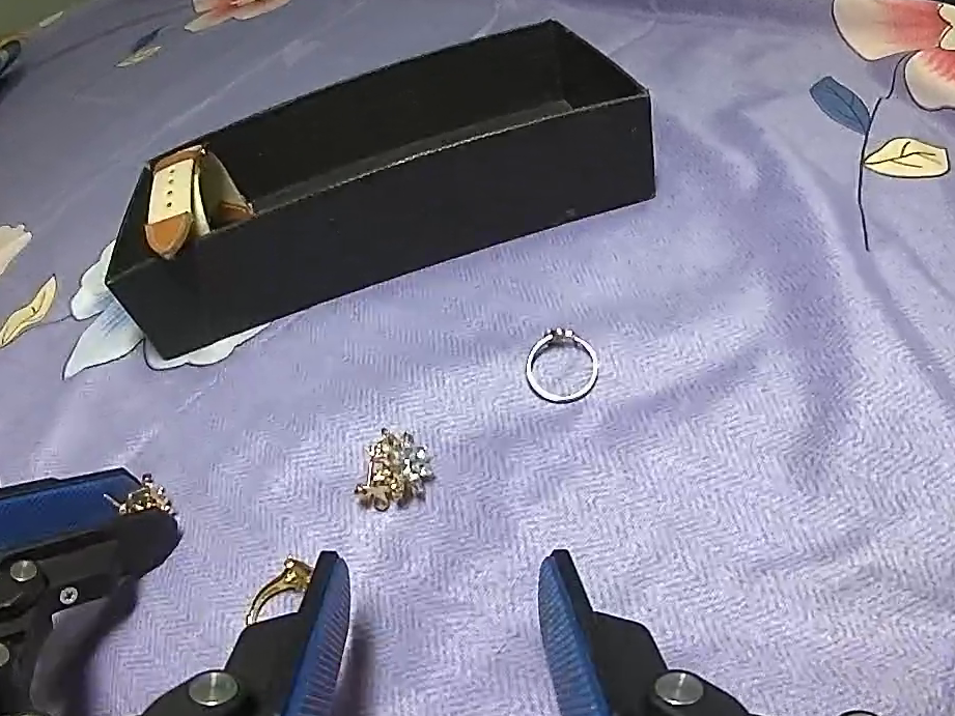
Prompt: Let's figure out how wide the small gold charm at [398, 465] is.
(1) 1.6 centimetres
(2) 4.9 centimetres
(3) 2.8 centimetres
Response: 1

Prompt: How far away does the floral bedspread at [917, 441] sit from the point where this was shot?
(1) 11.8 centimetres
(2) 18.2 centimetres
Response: 1

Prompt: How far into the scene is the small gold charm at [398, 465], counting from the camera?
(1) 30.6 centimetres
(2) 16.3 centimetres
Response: 2

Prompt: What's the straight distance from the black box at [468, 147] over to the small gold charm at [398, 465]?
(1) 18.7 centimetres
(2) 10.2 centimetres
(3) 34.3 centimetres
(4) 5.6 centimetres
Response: 2

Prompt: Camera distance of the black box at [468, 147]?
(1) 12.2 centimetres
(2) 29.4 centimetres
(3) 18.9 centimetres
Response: 3

